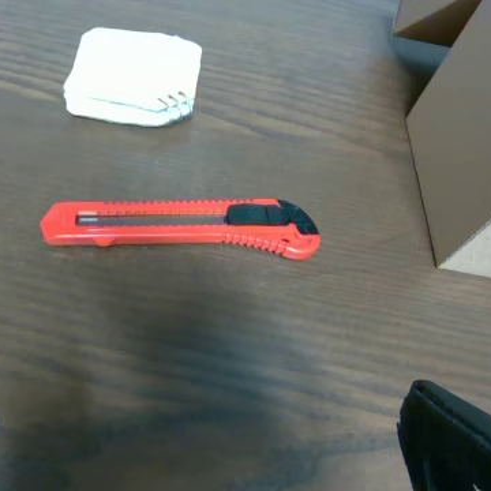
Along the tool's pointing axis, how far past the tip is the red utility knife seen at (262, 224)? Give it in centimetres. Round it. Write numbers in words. Fifteen centimetres
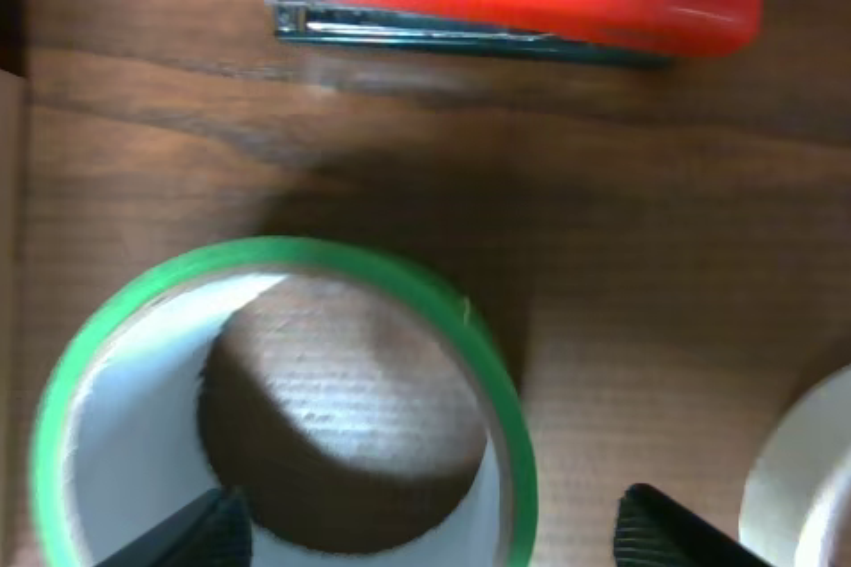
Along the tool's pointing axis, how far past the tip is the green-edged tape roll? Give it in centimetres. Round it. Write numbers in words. Two centimetres
